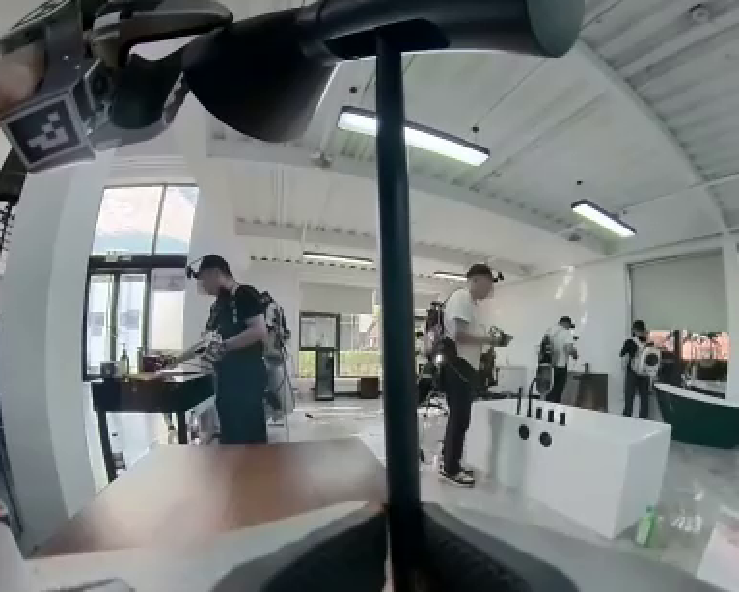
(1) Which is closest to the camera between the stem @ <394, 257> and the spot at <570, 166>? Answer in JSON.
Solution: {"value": "stem @ <394, 257>"}
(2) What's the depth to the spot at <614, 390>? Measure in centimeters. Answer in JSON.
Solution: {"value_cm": 363.6}
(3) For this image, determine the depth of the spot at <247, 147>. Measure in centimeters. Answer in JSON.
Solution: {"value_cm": 259.5}
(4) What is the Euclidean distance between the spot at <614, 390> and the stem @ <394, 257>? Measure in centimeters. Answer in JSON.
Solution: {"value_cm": 551.4}
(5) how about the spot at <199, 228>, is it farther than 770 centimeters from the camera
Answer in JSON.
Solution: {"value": false}
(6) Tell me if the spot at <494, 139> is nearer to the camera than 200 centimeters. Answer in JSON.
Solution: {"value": false}
